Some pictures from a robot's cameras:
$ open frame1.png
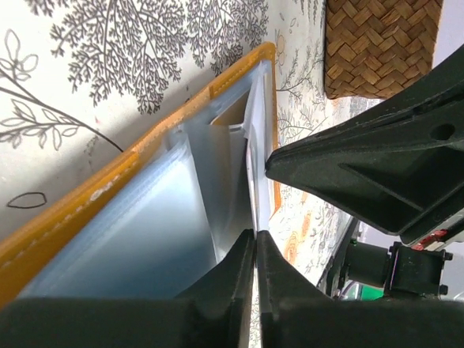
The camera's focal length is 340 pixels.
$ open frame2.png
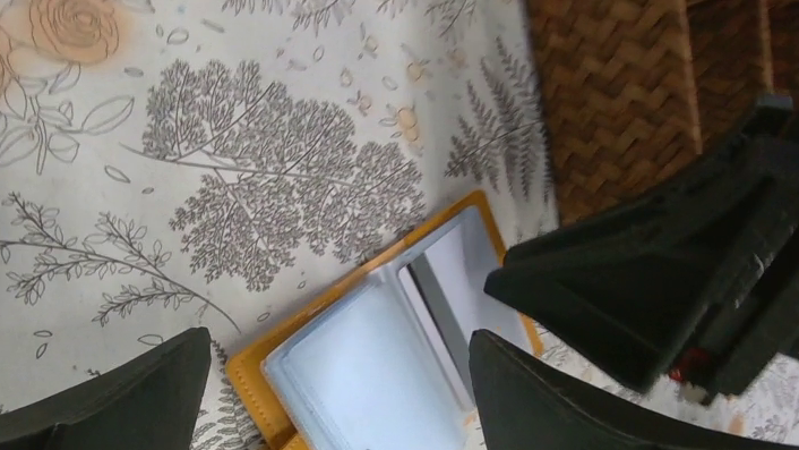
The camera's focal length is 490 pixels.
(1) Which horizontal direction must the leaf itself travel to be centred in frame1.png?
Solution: right
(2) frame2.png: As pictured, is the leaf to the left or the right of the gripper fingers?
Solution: left
